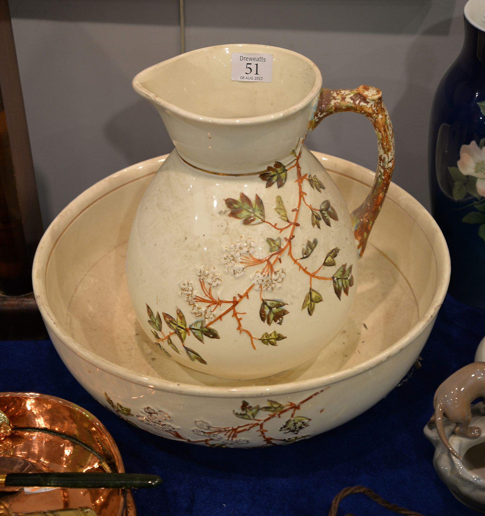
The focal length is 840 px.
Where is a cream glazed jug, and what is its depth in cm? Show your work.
Position in the image: (248, 212)
Edge pixels: (237, 377), (258, 47)
Size in the image = √((258 − 237)² + (377 − 47)²) = 331 px
Real size ≈ 29.5 cm
Distance = focal length × real size / size in the image = 840 × 29.5 / 331 = 74.9 cm
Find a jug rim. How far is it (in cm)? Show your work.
Position in the image: (229, 120)
Edge pixels: (134, 89), (319, 91)
Size in the image = √((319 − 134)² + (91 − 89)²) = 185 px
Real size ≈ 15.2 cm
Distance = focal length × real size / size in the image = 840 × 15.2 / 185 = 69.0 cm
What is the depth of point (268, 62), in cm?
79.3
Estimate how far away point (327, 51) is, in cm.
106.0
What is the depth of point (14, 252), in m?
0.95
